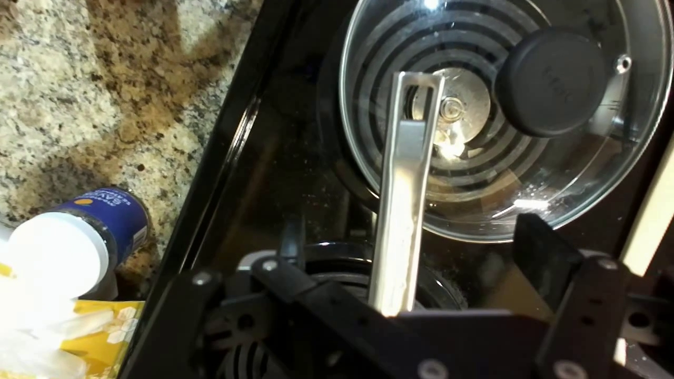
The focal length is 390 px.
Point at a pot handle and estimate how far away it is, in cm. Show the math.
Position in the image: (403, 210)
Edges: (381, 191), (425, 197)
Span in the image = √((425 − 381)² + (197 − 191)²) = 44 px
Real span ≈ 2.0 cm
Depth = focal length × real span / span in the image = 390 × 2.0 / 44 = 17.7 cm
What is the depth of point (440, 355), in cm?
7.3
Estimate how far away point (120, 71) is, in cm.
32.1
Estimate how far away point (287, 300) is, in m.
0.096
